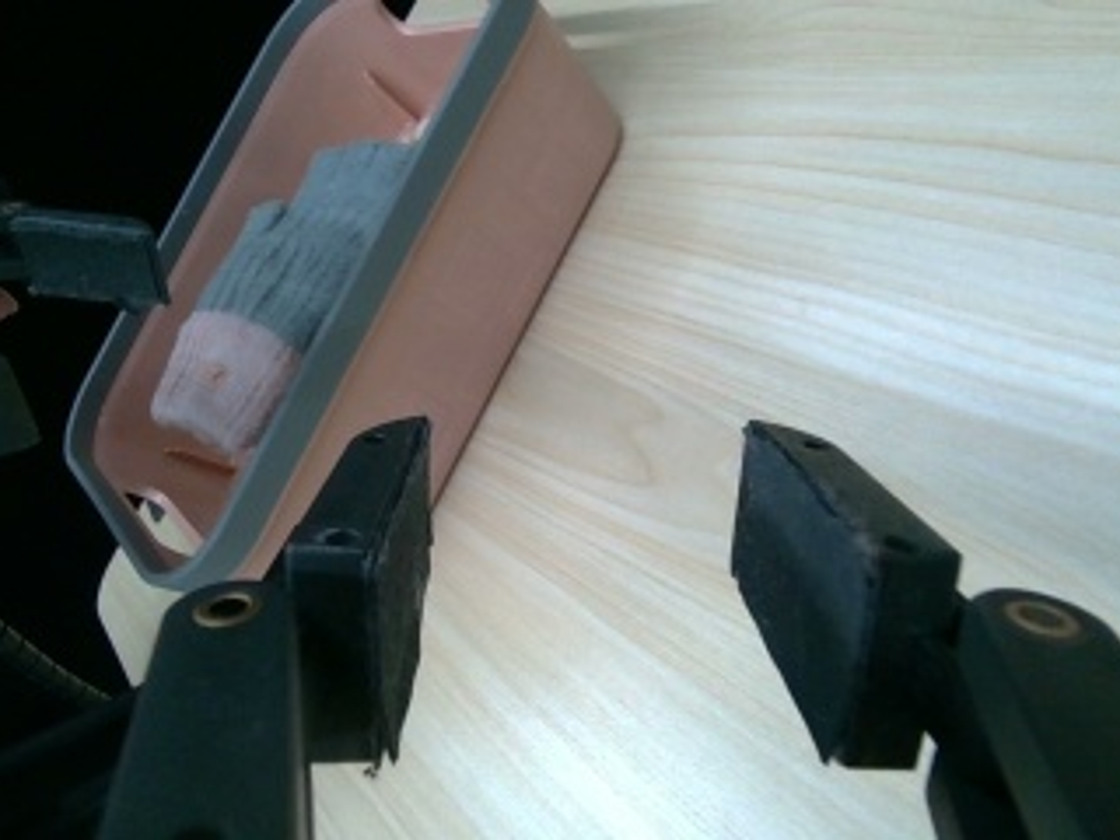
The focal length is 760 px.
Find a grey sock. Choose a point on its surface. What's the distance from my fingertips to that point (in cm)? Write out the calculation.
Where the fingertips would meet: pixel (570, 464), depth ≈ 11.2 cm
Grey sock: pixel (295, 264), depth ≈ 32.8 cm
Ahead = object depth - fingertip depth = 32.8 - 11.2 = 21.6 cm
Right of the fingertips ≈ -10.1 cm
Down from the fingertips ≈ -7.4 cm
Distance = √(ahead² + right² + down²) = √(21.6² + (-10.1)² + (-7.4)²) = 25.0 cm
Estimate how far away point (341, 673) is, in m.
0.073
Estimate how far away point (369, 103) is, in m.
0.427
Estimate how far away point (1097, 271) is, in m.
0.195
